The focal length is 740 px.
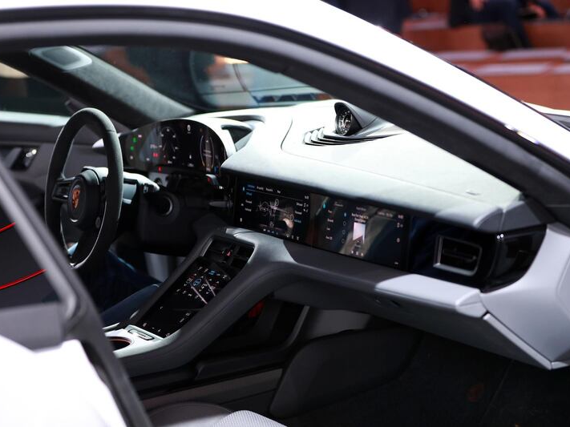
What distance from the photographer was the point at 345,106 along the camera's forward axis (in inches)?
68.8

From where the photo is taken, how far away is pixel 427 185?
1.38m

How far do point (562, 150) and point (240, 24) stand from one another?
54 centimetres

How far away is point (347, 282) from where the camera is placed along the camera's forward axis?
1517 mm

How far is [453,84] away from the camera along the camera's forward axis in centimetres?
107

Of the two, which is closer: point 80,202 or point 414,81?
point 414,81

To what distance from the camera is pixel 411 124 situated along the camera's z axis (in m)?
1.09

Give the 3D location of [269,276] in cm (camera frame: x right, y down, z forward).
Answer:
(-3, 15, 171)

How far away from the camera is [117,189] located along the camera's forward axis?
181 cm

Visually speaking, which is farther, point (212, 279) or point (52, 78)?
point (52, 78)

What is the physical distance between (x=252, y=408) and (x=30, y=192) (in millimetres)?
1326

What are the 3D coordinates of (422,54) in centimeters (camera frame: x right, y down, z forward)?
(20, -23, 109)

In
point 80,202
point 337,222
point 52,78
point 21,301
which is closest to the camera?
point 21,301

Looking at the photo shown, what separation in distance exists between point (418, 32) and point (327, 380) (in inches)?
265

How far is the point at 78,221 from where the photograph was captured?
6.06ft

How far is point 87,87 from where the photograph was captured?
2263mm

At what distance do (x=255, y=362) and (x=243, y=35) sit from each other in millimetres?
1077

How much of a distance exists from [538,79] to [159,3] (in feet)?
17.9

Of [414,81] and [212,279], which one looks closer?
[414,81]

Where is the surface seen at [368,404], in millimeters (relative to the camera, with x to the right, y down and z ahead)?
(219, 500, 1956)

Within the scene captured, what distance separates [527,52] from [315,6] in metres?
6.48

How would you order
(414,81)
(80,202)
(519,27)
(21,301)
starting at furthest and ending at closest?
(519,27)
(80,202)
(414,81)
(21,301)

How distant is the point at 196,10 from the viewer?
0.88 metres
